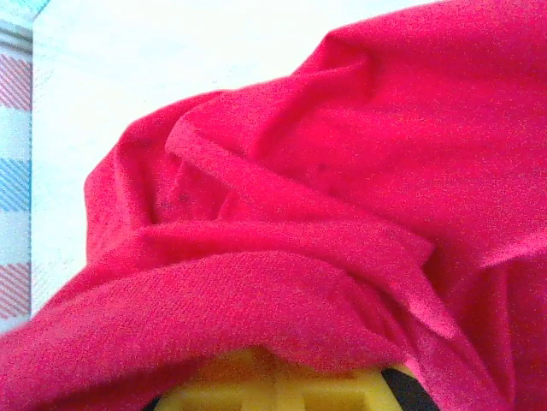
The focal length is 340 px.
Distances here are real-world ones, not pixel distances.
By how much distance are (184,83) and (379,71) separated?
0.564 ft

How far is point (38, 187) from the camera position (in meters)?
0.497

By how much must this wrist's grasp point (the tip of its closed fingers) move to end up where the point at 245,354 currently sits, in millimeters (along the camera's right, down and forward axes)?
(-7, -4, -22)

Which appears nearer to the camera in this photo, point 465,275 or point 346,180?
point 465,275

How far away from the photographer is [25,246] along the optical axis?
567 millimetres

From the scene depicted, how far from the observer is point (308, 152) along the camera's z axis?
6.59 inches

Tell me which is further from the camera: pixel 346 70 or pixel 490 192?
pixel 346 70

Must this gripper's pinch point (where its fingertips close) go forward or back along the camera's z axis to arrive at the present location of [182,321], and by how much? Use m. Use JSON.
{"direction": "back", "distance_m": 0.026}

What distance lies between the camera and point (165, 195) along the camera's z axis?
0.739ft

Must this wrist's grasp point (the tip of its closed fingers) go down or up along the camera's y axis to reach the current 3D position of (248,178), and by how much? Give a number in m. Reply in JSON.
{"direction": "up", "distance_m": 0.049}

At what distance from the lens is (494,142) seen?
0.127 m

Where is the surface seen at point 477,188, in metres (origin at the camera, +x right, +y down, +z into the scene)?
(0.078, -0.007, 0.126)

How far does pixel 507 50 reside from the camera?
12.4cm

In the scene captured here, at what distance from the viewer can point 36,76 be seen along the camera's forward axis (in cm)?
51.7

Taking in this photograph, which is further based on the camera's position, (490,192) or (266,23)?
(266,23)

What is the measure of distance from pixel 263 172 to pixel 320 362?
106 millimetres

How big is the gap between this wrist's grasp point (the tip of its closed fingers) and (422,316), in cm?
5.7

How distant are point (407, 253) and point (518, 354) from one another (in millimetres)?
54

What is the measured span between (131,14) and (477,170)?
13.65 inches

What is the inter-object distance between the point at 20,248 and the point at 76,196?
0.254 meters

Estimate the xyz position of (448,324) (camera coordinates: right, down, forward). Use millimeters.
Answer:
(62, 41, 116)

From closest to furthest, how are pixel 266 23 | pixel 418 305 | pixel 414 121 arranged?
pixel 418 305, pixel 414 121, pixel 266 23

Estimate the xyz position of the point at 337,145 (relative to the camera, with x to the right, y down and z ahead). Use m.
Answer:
(0.032, -0.029, 0.160)

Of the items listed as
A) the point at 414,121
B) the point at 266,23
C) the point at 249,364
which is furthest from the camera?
the point at 266,23

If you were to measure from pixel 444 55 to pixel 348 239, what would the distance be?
0.285 ft

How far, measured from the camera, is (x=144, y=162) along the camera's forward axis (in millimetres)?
236

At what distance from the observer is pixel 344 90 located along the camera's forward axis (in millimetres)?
163
